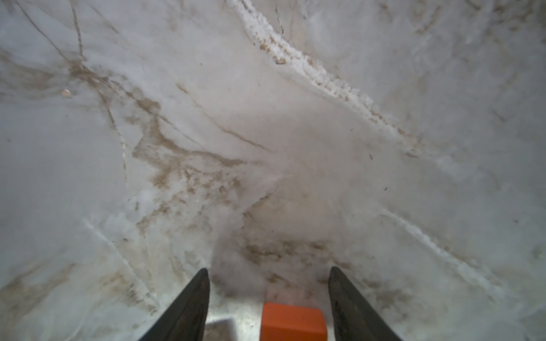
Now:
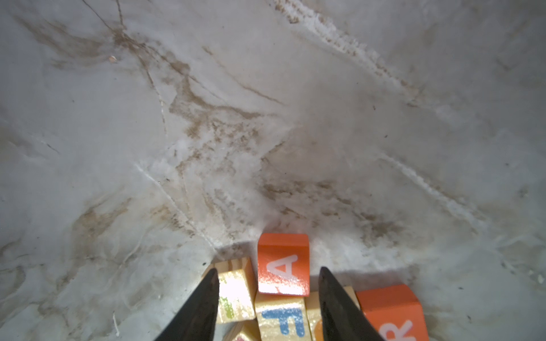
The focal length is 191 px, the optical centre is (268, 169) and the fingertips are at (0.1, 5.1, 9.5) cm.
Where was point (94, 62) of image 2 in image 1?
[42, 96]
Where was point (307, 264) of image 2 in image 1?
out of view
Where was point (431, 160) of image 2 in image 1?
[436, 216]
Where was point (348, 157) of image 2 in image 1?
[345, 212]
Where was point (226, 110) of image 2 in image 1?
[202, 156]
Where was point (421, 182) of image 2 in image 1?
[427, 241]
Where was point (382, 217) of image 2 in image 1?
[387, 284]
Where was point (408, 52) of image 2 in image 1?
[403, 99]
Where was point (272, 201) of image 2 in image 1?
[256, 266]
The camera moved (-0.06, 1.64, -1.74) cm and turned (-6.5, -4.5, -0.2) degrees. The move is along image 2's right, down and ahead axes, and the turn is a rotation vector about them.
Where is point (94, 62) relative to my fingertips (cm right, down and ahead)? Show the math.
In image 1: (42, 96)
Lens distortion: small
With the camera's turn undone = (42, 96) rotated by (6.5, 4.5, 0.2) degrees = (66, 77)
Parallax in x = 66 - 94 = -28 px
Pixels from centre = 66 - 268 = -202 px
Depth = (focal length · move right - pixels from centre · move ahead) / parallax = (191 · (-0.06) - (-202) · (-1.74)) / (-28) = (-11.46 - 351.48) / (-28) = -362.94 / (-28) = 13.0 cm
Right of the camera ≈ -11.9 cm
Down from the camera ≈ -6.8 cm
Offset = (right, down, depth) - fingertips = (-11.9, -6.8, 13.0) - (0.1, 5.1, 9.5) = (-12.0, -11.9, 3.5) cm
Would closing now pinch that exact spot? no
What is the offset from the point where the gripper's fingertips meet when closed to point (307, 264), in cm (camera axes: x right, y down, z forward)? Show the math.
In image 1: out of view, so can't triangulate
Depth ≈ 10.7 cm
Right of the camera ≈ 2.2 cm
Down from the camera ≈ 5.0 cm
Offset = (right, down, depth) - fingertips = (2.2, 5.0, 10.7) - (0.1, 5.1, 9.5) = (2.1, -0.1, 1.2) cm
Would closing now pinch that exact spot? maybe
